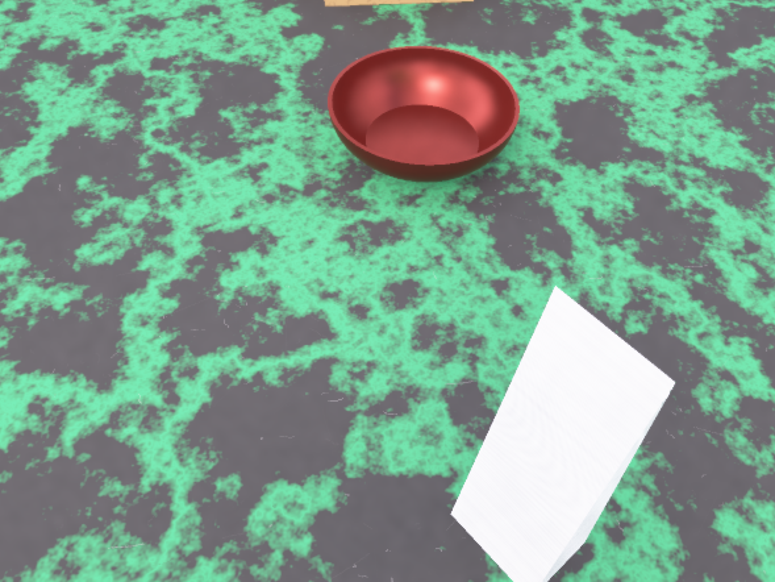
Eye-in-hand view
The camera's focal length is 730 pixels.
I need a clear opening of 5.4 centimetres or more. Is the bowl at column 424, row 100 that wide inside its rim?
Yes.
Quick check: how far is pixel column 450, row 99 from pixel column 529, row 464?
28.4 centimetres.
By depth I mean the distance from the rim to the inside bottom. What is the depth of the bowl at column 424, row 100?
3.0 centimetres.
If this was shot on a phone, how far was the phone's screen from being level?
38°.
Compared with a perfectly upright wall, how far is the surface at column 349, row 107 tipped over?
36°.
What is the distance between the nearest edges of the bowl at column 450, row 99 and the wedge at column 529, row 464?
16.2 centimetres.
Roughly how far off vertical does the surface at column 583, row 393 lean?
15°.
